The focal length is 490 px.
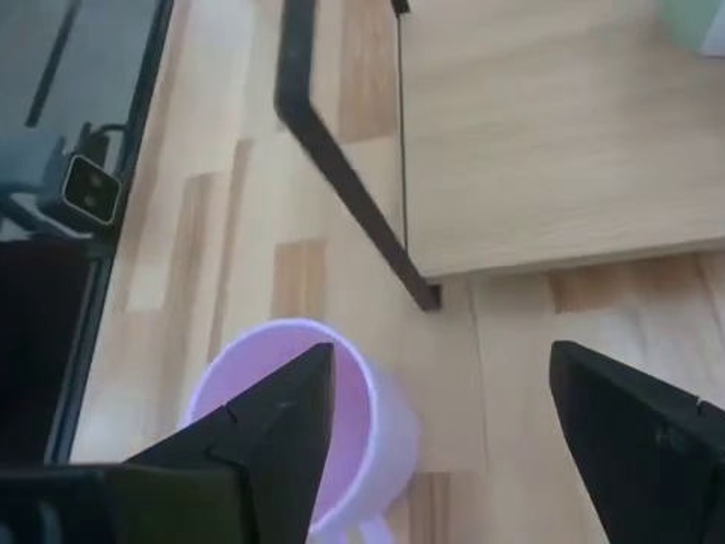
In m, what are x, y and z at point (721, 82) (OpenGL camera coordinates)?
(0.186, 0.099, -0.240)

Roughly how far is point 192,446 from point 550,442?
22.6cm

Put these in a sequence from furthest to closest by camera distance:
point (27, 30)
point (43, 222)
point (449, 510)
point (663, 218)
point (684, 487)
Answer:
point (27, 30), point (43, 222), point (449, 510), point (663, 218), point (684, 487)

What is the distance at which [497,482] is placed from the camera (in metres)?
0.246

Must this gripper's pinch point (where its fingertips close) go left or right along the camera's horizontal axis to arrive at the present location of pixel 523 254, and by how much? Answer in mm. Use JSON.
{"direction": "right", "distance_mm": 63}

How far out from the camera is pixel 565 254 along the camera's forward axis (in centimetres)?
23.4

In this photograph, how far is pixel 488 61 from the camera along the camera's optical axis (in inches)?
11.63

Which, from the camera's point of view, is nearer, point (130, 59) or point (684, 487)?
point (684, 487)

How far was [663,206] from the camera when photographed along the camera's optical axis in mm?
227

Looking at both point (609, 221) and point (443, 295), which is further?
point (443, 295)

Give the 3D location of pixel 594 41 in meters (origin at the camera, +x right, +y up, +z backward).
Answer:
(0.136, 0.135, -0.276)

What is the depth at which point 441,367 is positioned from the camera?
0.912 ft

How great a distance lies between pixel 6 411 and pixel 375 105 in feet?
1.157

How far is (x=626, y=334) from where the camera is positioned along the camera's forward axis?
25.1 centimetres

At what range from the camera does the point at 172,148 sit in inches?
16.71

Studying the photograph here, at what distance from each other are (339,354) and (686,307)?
0.183 metres

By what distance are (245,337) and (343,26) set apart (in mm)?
304

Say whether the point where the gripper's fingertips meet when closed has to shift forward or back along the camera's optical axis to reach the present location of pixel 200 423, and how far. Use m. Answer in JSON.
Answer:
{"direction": "back", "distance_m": 0.038}

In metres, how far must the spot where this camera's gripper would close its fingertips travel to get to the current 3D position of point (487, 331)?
0.178

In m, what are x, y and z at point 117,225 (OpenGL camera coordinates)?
(-0.197, 0.037, -0.408)

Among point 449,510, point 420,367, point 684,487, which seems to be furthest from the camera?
point 420,367

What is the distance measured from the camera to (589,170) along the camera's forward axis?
24.6cm

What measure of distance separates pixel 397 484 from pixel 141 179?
0.327 metres

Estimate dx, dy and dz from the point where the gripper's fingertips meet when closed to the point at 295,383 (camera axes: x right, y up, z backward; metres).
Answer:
(-0.029, 0.000, 0.024)

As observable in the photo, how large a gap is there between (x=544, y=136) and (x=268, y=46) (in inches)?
11.02

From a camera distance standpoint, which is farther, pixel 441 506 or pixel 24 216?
pixel 24 216

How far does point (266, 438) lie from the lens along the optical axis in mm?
67
